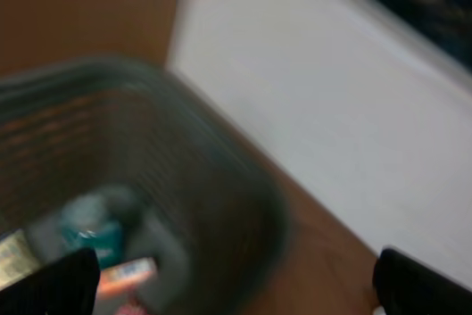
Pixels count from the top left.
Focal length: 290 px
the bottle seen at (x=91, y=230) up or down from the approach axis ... down
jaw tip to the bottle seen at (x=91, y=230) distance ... 17.2 inches
